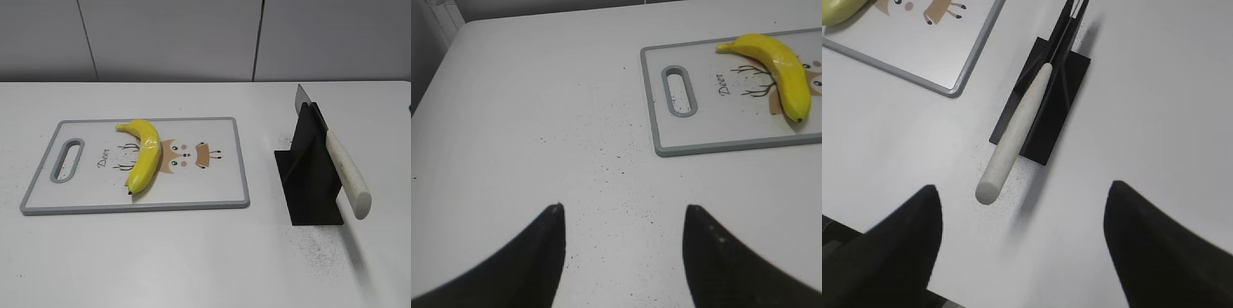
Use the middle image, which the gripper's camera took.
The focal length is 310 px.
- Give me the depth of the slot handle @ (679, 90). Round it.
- 47cm.
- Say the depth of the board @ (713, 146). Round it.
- 39cm.
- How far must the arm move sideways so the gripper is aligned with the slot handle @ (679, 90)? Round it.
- Right by 9cm.
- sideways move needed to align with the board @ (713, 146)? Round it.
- Right by 11cm.
